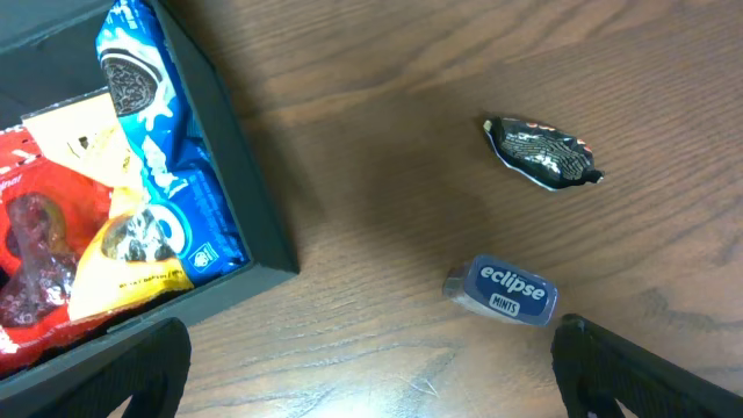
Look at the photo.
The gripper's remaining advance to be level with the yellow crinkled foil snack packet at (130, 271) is 10.5 cm.
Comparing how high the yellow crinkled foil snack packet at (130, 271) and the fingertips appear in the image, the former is higher.
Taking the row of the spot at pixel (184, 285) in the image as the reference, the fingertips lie below it.
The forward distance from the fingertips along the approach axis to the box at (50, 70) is 17.5 cm.
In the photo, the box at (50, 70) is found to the left of the gripper.
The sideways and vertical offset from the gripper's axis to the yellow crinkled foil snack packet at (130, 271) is 13.5 cm left and 5.0 cm down.
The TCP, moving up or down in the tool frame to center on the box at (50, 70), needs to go 5.2 cm up.
